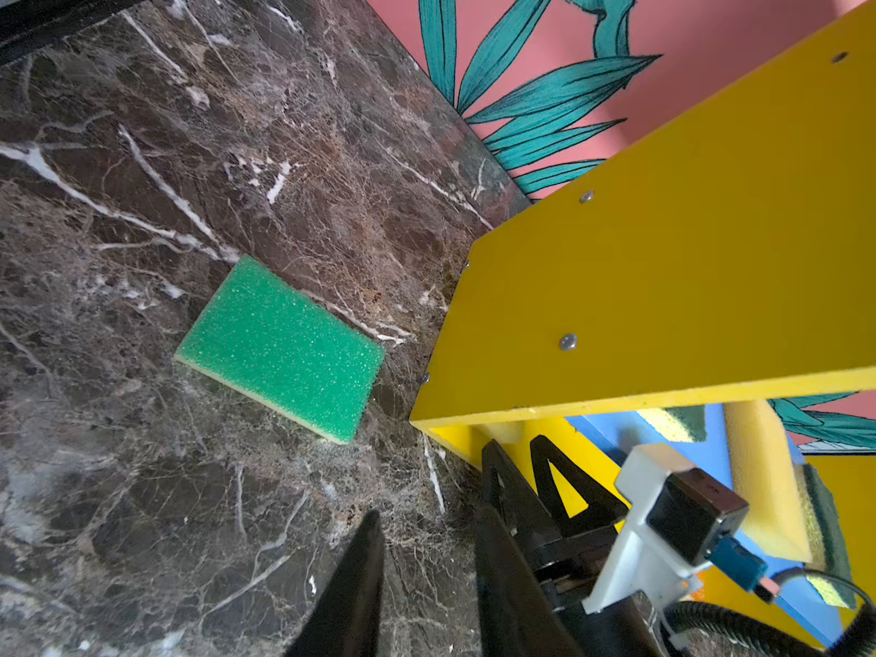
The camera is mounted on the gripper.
- If the camera pans steadily, which direction, left or right, makes the green sponge at (264, 340) drop out of view soonest?
= right
- From the camera's perspective, should a hand pushing the yellow sponge at (760, 457) sideways toward the gripper start on its right or left side?
= right
- Which edge of the image, right or left, should be trimmed inward to remove the green sponge at (264, 340) while keeping the yellow sponge at (760, 457)?
= left
- A scanner reads this picture one horizontal line at a time, beginning with the bottom line. Which of the yellow sponge at (760, 457) or the green sponge at (264, 340) does it reach first?
= the yellow sponge
